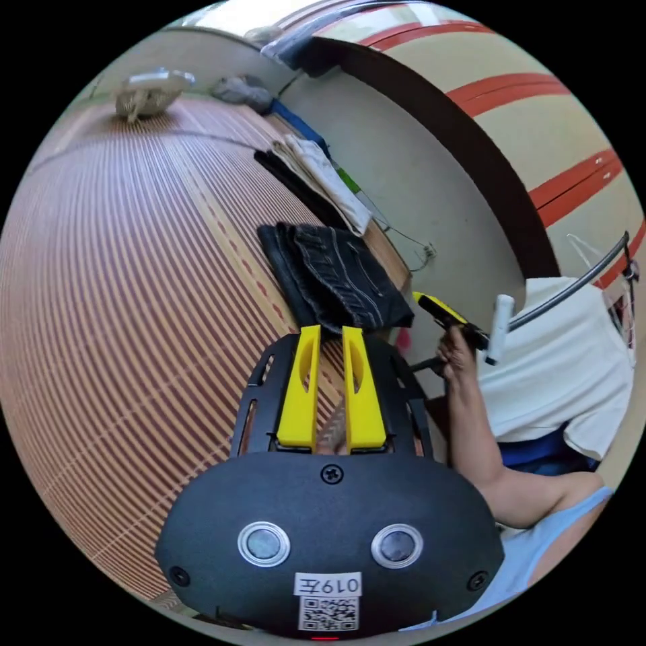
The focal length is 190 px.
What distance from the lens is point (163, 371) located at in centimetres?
12.8

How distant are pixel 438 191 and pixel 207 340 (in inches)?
65.21

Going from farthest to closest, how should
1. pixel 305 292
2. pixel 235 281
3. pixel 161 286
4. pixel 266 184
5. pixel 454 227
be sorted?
pixel 454 227 → pixel 266 184 → pixel 305 292 → pixel 235 281 → pixel 161 286

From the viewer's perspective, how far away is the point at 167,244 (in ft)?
0.536

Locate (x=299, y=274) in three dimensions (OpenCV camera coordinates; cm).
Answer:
(-4.4, -8.6, 28.7)

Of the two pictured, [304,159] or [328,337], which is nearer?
[328,337]

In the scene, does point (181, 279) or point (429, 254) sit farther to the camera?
point (429, 254)

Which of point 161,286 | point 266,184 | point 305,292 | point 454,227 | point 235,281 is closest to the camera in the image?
point 161,286

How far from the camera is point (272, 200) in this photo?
0.349 m

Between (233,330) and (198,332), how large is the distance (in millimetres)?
40

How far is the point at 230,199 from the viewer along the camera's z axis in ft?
0.858

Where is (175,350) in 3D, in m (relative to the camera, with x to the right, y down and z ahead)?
(-0.143, 0.020, 0.142)

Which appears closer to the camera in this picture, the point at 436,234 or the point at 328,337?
the point at 328,337

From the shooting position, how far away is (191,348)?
0.155 metres

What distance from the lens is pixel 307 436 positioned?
0.208 feet

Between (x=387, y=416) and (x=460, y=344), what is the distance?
30.8 centimetres

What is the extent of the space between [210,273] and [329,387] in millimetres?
216

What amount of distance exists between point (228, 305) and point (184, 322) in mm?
56

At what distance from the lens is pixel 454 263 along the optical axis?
1.266m

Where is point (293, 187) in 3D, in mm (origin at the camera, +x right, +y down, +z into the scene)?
(-92, -381, 420)

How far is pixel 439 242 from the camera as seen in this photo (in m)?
1.253

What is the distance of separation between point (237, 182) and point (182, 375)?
381 millimetres

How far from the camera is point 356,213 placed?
47.3cm
